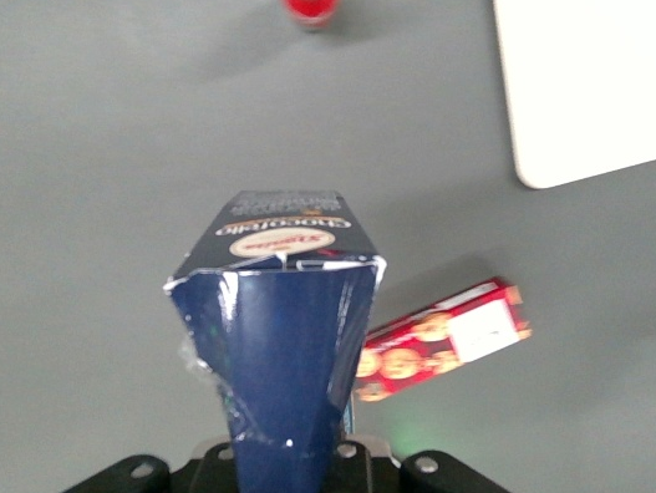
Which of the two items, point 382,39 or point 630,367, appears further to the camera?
point 630,367

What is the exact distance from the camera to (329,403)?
9.1 cm

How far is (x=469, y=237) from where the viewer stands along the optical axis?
0.53m

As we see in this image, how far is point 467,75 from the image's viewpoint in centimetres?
47.4

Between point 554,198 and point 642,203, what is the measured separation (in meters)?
0.10

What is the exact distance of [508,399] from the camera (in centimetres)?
59.1

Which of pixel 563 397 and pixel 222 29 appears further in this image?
pixel 563 397

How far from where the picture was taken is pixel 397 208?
0.51 meters

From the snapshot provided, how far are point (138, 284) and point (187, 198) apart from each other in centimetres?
10.9

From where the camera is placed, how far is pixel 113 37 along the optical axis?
1.412 feet

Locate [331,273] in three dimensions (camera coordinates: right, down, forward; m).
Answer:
(0.001, 0.005, 0.083)

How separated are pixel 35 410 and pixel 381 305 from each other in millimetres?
415

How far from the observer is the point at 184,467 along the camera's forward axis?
11.9 cm

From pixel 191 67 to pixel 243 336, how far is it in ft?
1.37

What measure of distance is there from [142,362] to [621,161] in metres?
0.56

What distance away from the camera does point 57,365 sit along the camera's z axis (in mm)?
534

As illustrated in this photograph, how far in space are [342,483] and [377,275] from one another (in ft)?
0.15

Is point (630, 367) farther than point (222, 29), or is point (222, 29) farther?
point (630, 367)

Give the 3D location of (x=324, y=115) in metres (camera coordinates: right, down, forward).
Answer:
(-0.004, -0.128, 0.473)

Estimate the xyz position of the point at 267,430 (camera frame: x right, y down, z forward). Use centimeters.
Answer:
(-1.1, 3.4, 9.0)

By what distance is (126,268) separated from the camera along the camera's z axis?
1.648 ft
